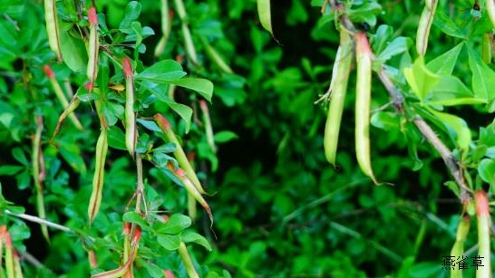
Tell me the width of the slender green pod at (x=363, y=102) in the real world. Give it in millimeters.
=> Roughly 3mm.
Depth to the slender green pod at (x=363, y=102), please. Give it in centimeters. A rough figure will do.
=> It's 30cm away.
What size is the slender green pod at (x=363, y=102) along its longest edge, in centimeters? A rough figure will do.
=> About 4cm, I think.
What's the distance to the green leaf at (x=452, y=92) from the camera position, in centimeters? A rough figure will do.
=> Around 30cm.
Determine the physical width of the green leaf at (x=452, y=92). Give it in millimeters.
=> 7mm or so.
